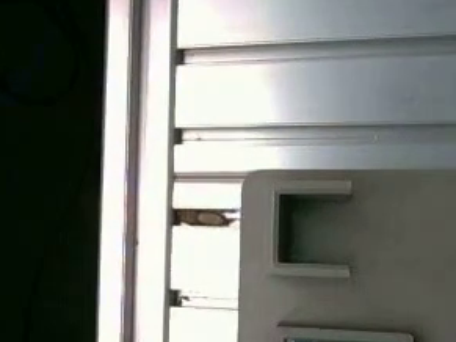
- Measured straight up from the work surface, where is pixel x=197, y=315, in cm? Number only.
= 0.0
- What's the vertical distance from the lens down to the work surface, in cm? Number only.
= 29.0
